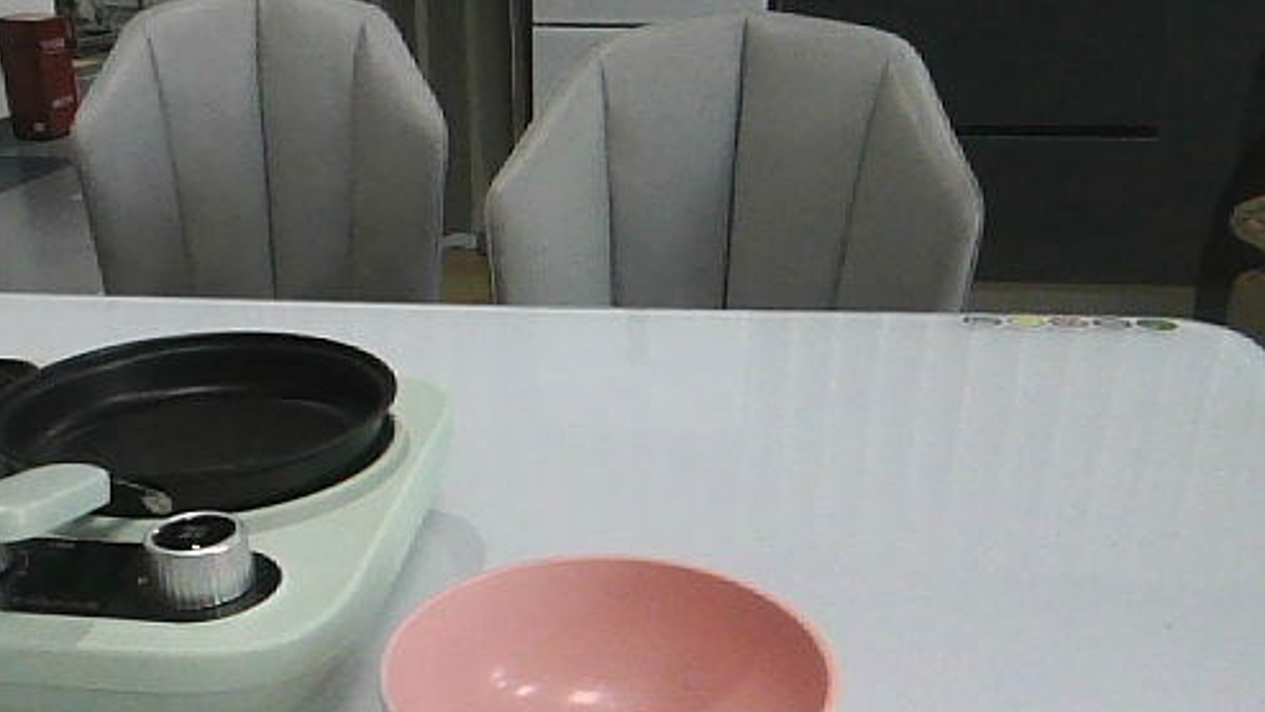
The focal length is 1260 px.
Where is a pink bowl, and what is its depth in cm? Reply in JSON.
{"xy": [508, 672], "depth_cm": 41.6}
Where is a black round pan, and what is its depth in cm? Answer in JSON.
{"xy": [216, 421], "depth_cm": 55.6}
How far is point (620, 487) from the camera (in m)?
0.624
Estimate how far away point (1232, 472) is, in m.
0.627
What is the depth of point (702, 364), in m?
0.790
